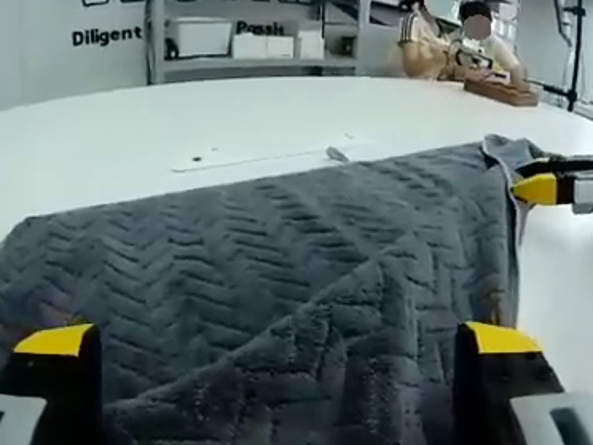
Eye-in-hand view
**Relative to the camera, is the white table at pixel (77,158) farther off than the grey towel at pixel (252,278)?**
yes

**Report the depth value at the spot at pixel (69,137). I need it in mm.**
about 419 millimetres

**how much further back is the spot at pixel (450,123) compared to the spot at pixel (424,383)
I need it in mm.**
about 473 millimetres

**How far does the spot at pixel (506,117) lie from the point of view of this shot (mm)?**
about 770 millimetres

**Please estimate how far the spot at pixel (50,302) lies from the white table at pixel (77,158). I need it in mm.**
about 260 millimetres

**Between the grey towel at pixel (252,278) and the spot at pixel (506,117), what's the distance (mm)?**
about 888 millimetres

